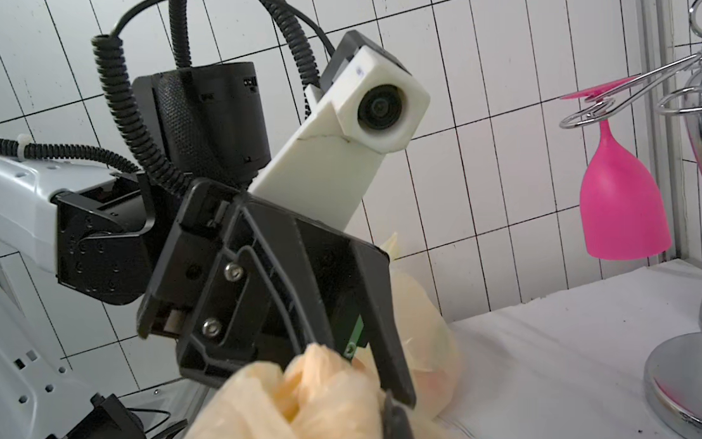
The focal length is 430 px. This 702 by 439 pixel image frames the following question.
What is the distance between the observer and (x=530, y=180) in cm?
64.7

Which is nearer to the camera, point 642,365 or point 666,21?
point 642,365

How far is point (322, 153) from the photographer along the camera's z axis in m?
0.19

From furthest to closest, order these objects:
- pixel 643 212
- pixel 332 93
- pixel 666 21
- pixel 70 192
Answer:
pixel 666 21 > pixel 643 212 > pixel 70 192 > pixel 332 93

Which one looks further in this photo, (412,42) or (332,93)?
(412,42)

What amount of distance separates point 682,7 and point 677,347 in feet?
1.38

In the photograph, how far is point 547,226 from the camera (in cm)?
66.6

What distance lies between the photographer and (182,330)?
17.5 cm

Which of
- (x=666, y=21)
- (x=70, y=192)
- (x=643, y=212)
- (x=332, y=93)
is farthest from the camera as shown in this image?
(x=666, y=21)

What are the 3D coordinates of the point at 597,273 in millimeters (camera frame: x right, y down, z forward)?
(411, 82, 685)

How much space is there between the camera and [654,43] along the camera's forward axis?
0.57m

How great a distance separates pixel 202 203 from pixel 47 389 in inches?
12.67

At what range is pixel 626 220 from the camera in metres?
0.42

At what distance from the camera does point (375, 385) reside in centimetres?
9.7

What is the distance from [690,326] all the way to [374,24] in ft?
1.79

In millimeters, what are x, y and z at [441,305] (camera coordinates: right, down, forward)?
(152, 131, 702)

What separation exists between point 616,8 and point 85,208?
69.3cm

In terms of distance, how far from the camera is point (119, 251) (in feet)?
0.83

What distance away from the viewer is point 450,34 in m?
0.59

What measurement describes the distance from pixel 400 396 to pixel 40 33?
0.69 metres

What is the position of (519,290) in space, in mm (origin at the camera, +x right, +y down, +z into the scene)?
(280, 108, 694)

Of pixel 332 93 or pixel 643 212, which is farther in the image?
pixel 643 212

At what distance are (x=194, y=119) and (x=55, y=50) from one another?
20.42 inches
